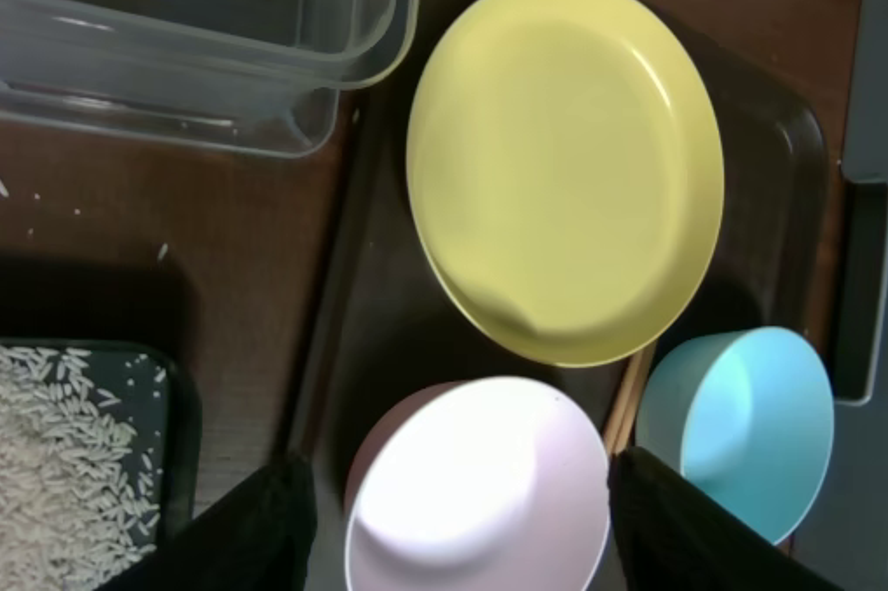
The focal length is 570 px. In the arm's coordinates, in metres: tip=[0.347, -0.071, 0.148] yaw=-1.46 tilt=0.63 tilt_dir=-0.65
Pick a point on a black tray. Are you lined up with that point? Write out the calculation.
Black tray: at (396, 344)
Where the gripper would land, going straight down: (284, 353)
Gap right in the image ≈ 0.048 m
Gap up in the image ≈ 0.002 m
Image right, in the arm's axes = (cos(yaw), sin(yaw)) = (cos(-1.46), sin(-1.46)) = (0.111, -0.994)
Image up, in the arm's axes = (-sin(yaw), cos(yaw)) = (0.994, 0.111)
Move = gap right × image right + gap up × image up = 0.048 × (0.111, -0.994) + 0.002 × (0.994, 0.111) = (0.007, -0.047) m
Target = tip + move = (0.347, -0.071) + (0.007, -0.047) = (0.354, -0.118) m
Length of the move = √(0.007² + (-0.047)²) = 0.048 m
Lined up (within 0.02 m)? 0.048 ≥ 0.02, so no
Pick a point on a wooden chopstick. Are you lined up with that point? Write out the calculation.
Wooden chopstick: at (630, 393)
Where the gripper would land, going straight down: (284, 353)
Gap right in the image ≈ 0.183 m
Gap up in the image ≈ -0.031 m
Image right, in the arm's axes = (cos(yaw), sin(yaw)) = (cos(-1.46), sin(-1.46)) = (0.111, -0.994)
Image up, in the arm's axes = (-sin(yaw), cos(yaw)) = (0.994, 0.111)
Move = gap right × image right + gap up × image up = 0.183 × (0.111, -0.994) + (-0.031) × (0.994, 0.111) = (-0.011, -0.185) m
Target = tip + move = (0.347, -0.071) + (-0.011, -0.185) = (0.336, -0.256) m
Length of the move = √((-0.011)² + (-0.185)²) = 0.185 m
Lined up (within 0.02 m)? 0.185 ≥ 0.02, so no
